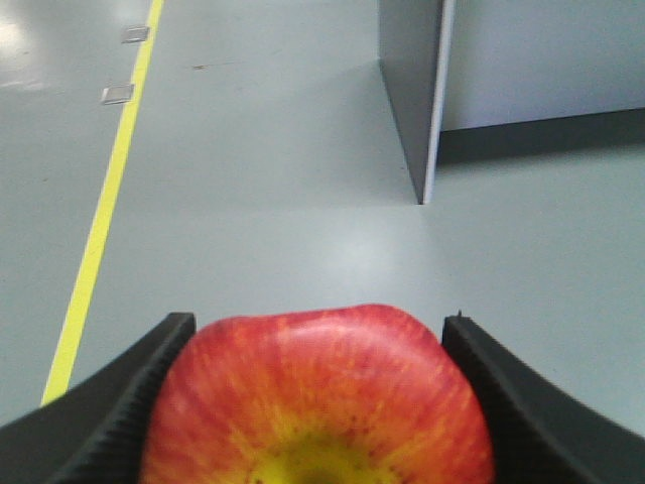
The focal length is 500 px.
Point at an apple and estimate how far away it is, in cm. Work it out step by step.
Location: (348, 395)
Opposite edges: (159, 394), (474, 394)
Size in the image = 474 - 159 = 315 px
Real size ≈ 6.2 cm
Depth = focal length × real size / size in the image = 500 × 6.2 / 315 = 9.8 cm
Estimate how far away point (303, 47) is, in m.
2.097
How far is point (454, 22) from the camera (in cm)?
136.9
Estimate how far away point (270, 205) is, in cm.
155.0
